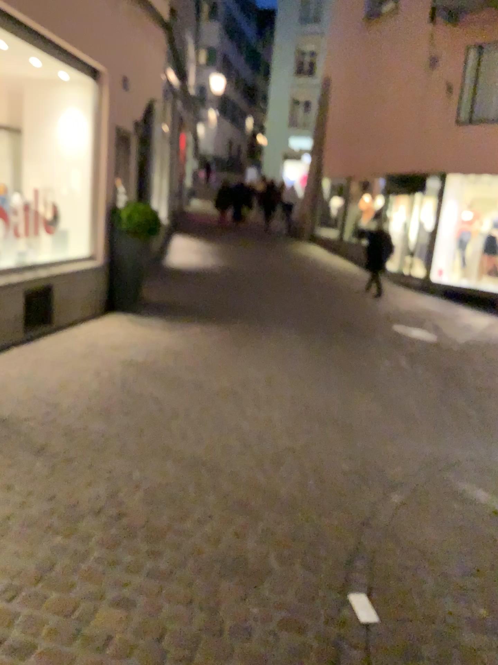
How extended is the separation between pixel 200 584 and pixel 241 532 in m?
0.47

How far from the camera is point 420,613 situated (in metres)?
2.17

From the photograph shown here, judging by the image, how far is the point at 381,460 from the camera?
4016mm

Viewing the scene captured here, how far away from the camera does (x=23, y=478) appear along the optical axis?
269cm

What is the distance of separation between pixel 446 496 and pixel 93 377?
276 centimetres

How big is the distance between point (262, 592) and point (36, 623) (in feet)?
2.69

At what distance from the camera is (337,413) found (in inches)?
193

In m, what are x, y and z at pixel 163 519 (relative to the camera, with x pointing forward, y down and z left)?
(2.55, 0.89, 0.39)

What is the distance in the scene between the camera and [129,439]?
3.42 metres

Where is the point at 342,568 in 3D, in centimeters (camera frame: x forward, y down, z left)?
(243, 106, -41)

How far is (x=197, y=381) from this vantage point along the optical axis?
4930 millimetres

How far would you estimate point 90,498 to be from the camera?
2607 mm

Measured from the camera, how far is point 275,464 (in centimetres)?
348

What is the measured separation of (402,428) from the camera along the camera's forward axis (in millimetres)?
4902

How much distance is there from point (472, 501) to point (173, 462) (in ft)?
6.17

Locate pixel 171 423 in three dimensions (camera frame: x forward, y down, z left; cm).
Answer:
(385, 68, 53)

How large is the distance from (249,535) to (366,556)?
55 centimetres
